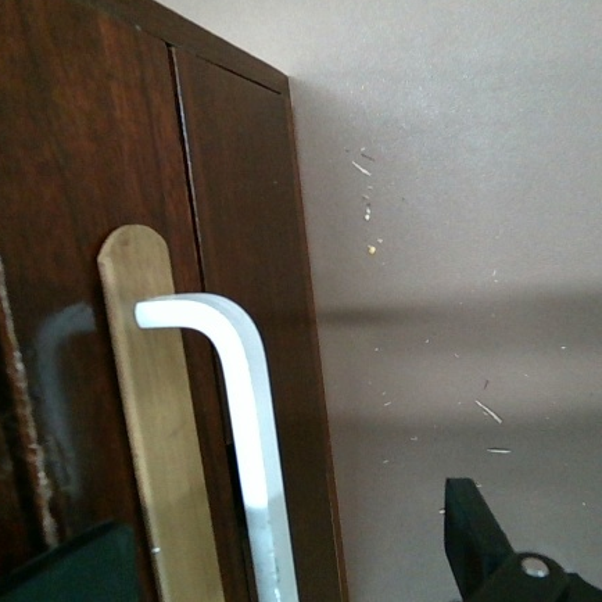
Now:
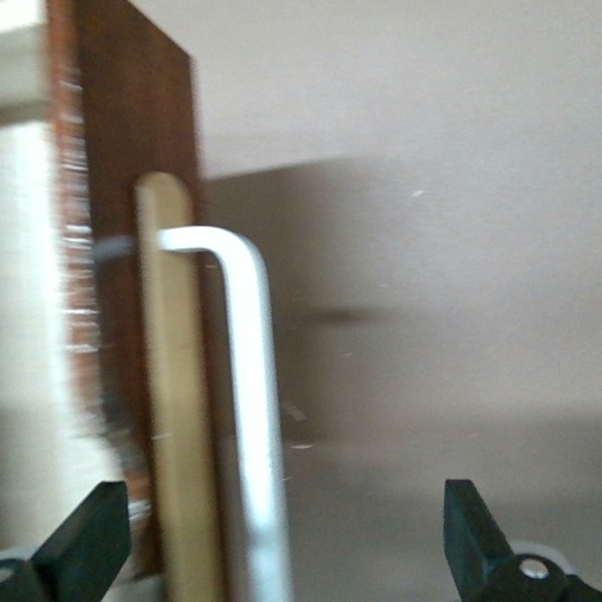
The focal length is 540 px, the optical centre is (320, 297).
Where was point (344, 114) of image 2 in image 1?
[575, 34]
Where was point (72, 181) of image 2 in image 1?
moved
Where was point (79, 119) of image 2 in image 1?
moved
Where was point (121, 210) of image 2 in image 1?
moved
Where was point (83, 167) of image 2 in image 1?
moved
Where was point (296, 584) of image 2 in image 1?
hidden
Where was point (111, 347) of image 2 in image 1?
moved
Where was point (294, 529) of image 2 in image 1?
hidden
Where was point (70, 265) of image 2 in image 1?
moved
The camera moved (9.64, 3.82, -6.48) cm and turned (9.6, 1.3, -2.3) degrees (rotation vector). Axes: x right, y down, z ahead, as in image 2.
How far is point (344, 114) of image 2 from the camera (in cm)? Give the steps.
Same point in image 1: (575, 34)
Lens distortion: small
With the camera's turn undone = (575, 34) rotated by (-9.6, -1.3, 2.3) degrees = (553, 150)
Parallax in x = 553 - 344 = 209 px
Pixels from centre = 553 - 320 = 233 px
Depth = (focal length · move right - pixels from centre · move ahead) / parallax = (540 · 9.64 - 233 · (-6.48)) / 209 = (5205.6 - (-1509.84)) / 209 = 6715.44 / 209 = 32.1 cm
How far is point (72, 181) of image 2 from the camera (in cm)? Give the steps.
Same point in image 1: it moved, so can't triangulate
Depth by eye ≈ 14.8 cm
